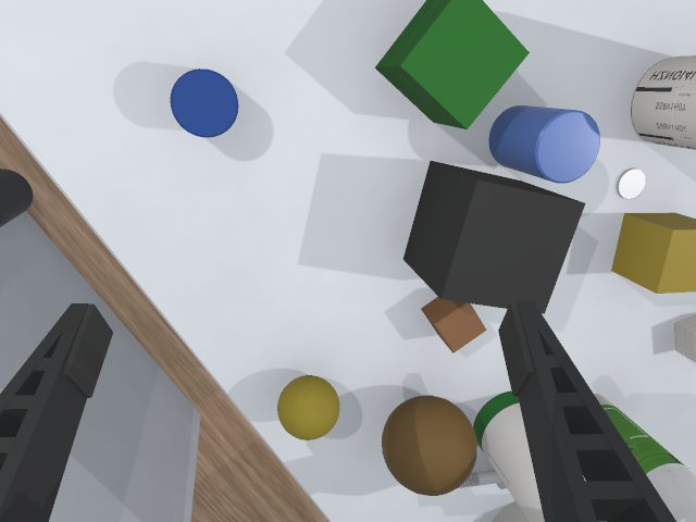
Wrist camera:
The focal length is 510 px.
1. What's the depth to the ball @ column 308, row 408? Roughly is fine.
Around 30 centimeters.
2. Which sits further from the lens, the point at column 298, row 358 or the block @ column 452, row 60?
I'd go with the point at column 298, row 358.
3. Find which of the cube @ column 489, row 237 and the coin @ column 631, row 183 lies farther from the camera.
The coin is farther.
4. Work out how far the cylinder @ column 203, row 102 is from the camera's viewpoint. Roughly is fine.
Approximately 24 centimeters.
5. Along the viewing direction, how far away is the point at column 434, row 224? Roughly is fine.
About 29 centimeters from the camera.
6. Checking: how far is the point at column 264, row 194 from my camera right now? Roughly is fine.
The camera is 29 centimeters from the point at column 264, row 194.
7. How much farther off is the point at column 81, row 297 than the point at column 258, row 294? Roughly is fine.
That's about 66 centimeters.
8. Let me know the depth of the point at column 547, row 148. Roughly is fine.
Maybe 26 centimeters.
